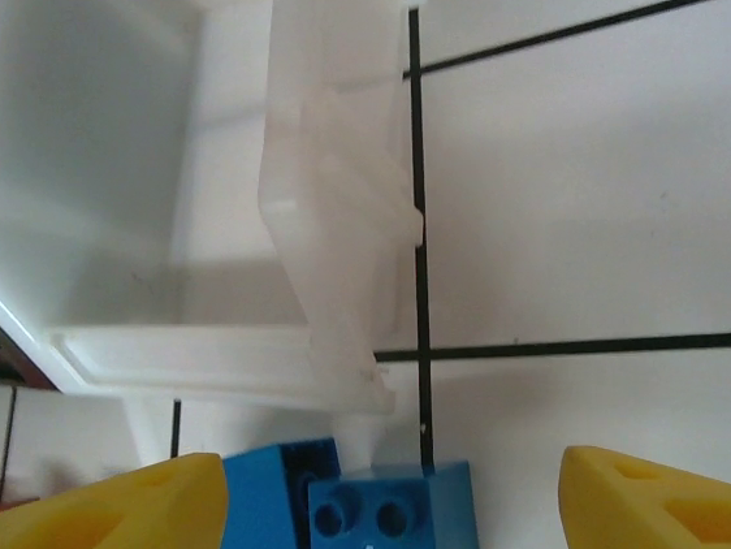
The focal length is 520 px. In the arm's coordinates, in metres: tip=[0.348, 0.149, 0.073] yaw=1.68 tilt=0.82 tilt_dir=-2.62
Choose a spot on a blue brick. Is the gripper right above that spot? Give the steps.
Blue brick: pixel (392, 523)
Going straight down, the gripper lands at: (456, 462)
Gap right in the picture ~ -0.011 m
Gap up in the picture ~ -0.013 m
Picture right, in the arm's axes = (cos(yaw), sin(yaw)) = (cos(1.68), sin(1.68)) = (-0.109, 0.994)
Picture up, in the arm's axes = (-sin(yaw), cos(yaw)) = (-0.994, -0.109)
Move = gap right * picture right + gap up * picture up = -0.011 * (-0.109, 0.994) + (-0.013) * (-0.994, -0.109) = (0.014, -0.010) m
Goal = tip + move = (0.348, 0.149) + (0.014, -0.010) = (0.362, 0.139) m
Length of the move = sqrt(0.014**2 + (-0.010)**2) = 0.017 m
Lined up (within 0.02 m)? 0.017 < 0.02, so yes
